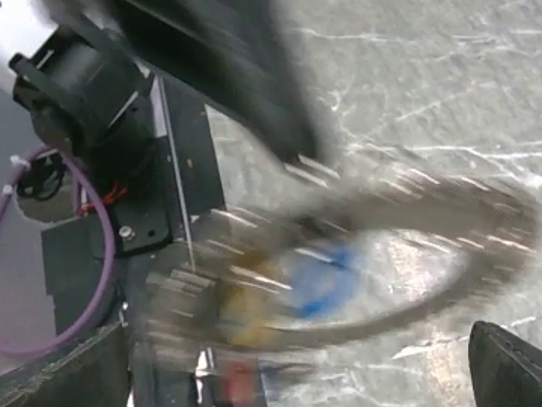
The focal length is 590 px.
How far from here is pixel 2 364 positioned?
0.488 metres

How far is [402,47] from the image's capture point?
0.586 metres

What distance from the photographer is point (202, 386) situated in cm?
44.9

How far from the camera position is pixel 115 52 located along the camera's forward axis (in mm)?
461

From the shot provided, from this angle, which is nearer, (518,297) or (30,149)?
(518,297)

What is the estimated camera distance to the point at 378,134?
0.539 m

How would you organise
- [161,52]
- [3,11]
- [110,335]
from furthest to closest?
[3,11], [161,52], [110,335]

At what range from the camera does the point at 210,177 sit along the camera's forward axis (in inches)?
21.72

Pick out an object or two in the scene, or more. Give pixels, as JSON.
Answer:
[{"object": "blue tag", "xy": [318, 279]}]

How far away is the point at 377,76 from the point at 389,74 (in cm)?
1.2

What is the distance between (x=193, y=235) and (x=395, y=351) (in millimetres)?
201

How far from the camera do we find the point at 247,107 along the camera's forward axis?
0.479ft

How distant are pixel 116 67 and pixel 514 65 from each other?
1.163 ft

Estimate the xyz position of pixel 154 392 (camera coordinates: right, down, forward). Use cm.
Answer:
(-9.0, 14.6, 45.2)

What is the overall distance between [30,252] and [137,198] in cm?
10.6

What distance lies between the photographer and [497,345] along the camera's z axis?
123mm

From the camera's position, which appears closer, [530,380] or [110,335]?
[530,380]

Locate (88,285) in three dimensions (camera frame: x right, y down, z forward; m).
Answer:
(-0.153, 0.070, 0.506)
